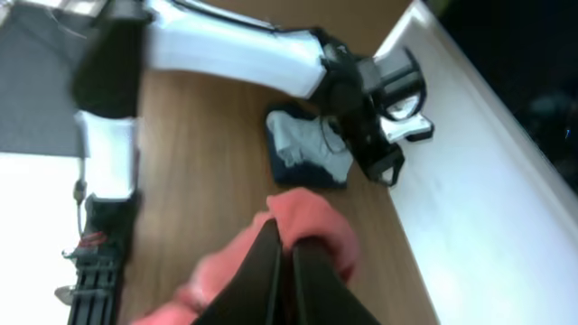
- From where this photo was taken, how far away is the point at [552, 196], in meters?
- 0.55 m.
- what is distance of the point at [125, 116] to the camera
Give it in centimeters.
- 33 cm.
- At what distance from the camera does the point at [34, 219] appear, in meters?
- 0.55 m.
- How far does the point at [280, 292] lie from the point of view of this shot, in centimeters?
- 6 cm.
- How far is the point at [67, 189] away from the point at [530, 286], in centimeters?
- 95 cm.
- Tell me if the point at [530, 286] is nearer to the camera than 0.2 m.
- No.
